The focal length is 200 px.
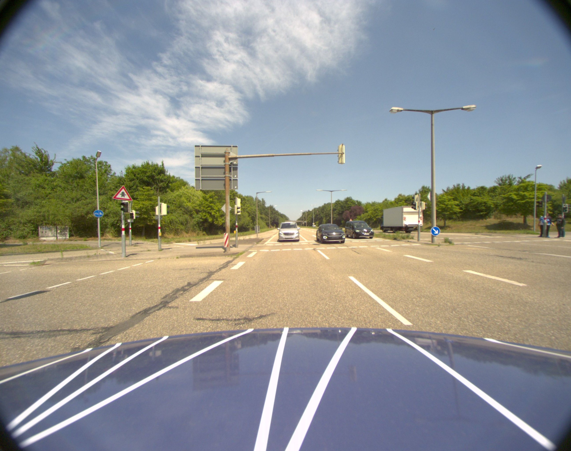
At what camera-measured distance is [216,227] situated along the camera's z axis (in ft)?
124

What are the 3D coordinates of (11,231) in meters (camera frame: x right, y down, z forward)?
(-26.32, 0.36, 19.18)

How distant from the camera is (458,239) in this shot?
17169 millimetres

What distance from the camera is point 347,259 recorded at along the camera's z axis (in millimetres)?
9328

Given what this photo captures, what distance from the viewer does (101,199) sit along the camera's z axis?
83.2 feet

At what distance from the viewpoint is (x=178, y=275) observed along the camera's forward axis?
688 cm

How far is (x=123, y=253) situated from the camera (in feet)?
45.3

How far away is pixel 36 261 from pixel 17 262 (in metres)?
0.82

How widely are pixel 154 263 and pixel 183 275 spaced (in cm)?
356

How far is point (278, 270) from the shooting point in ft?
24.1

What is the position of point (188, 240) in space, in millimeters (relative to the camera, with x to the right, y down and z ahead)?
(-10535, 1415, 21607)

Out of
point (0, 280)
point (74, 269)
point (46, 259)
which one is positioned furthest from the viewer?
point (46, 259)

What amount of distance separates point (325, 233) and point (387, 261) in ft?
24.5

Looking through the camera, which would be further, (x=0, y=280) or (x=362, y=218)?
(x=362, y=218)

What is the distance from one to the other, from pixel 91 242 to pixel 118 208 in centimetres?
499

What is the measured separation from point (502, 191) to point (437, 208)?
12.6 m

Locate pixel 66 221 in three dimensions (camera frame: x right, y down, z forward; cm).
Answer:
(-2276, -69, 2070)

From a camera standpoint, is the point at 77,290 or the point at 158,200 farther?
the point at 158,200

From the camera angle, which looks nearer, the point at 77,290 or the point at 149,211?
the point at 77,290

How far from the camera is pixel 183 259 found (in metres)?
9.88

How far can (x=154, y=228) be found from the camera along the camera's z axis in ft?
88.0

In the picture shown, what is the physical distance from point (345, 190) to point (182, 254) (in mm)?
39019

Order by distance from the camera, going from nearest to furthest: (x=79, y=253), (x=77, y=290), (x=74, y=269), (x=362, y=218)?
1. (x=77, y=290)
2. (x=74, y=269)
3. (x=79, y=253)
4. (x=362, y=218)
